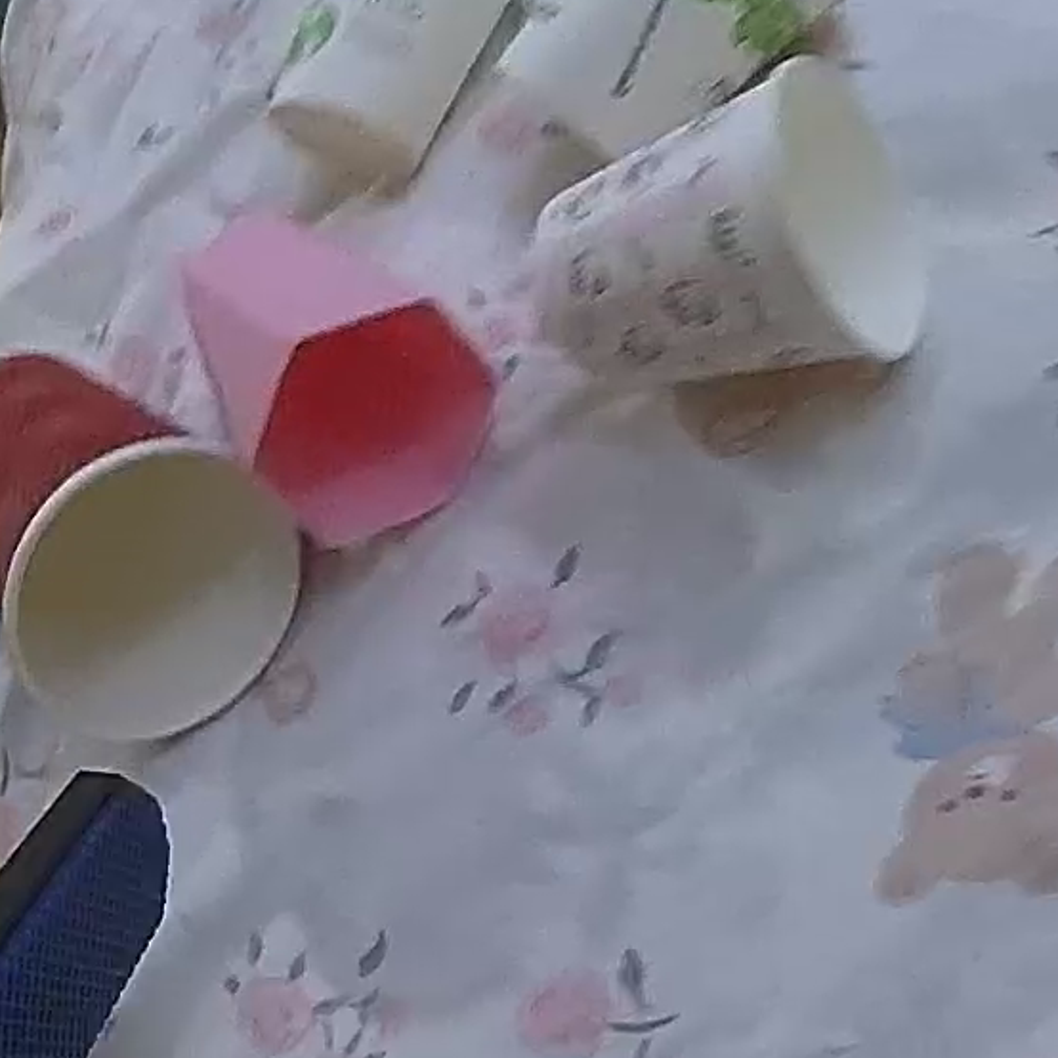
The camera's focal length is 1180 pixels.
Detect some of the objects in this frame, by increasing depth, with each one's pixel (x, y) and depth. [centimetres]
1. white paper cup: [776, 228], 22.8 cm
2. pink hexagonal cup: [340, 382], 27.6 cm

